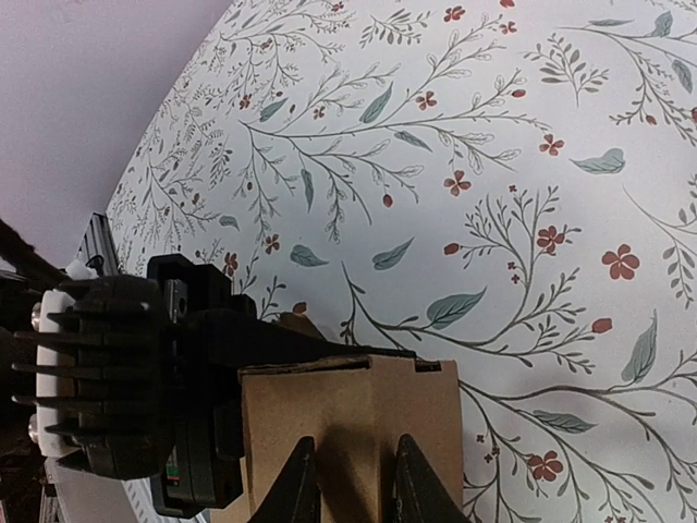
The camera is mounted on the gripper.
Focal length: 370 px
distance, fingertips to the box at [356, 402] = 1.6 cm
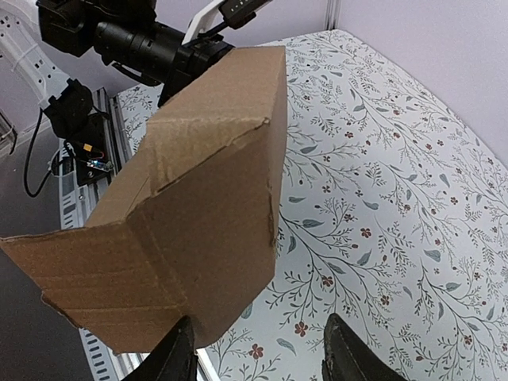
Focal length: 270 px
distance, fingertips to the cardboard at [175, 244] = 4.6 cm
